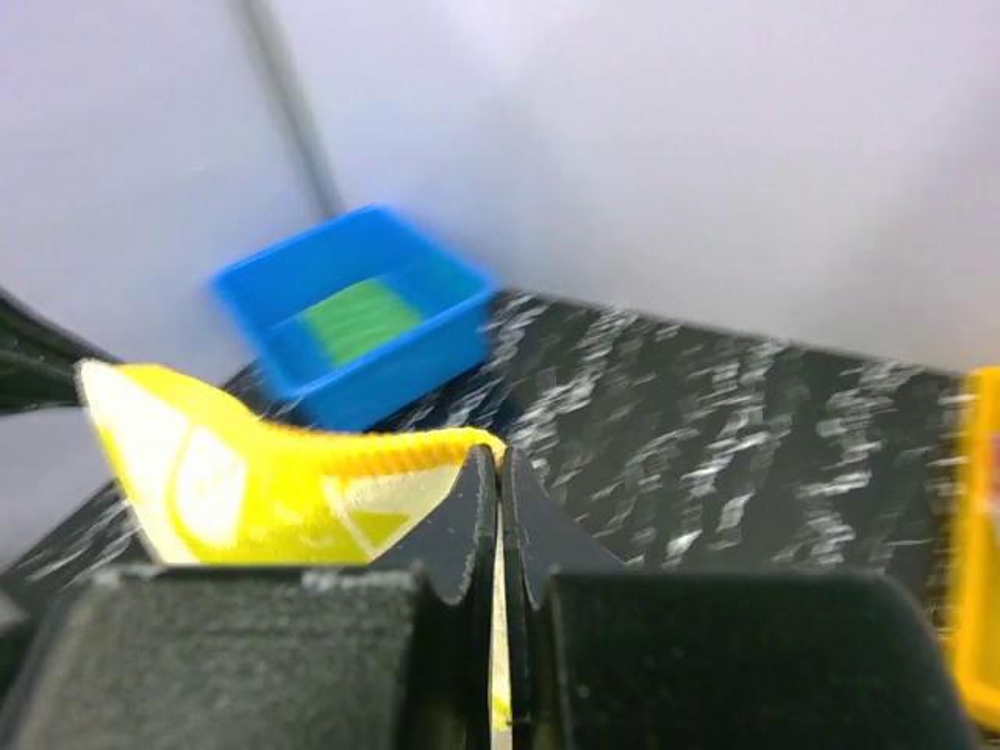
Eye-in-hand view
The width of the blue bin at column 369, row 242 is 297 mm.
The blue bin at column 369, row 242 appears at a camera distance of 1037 mm.
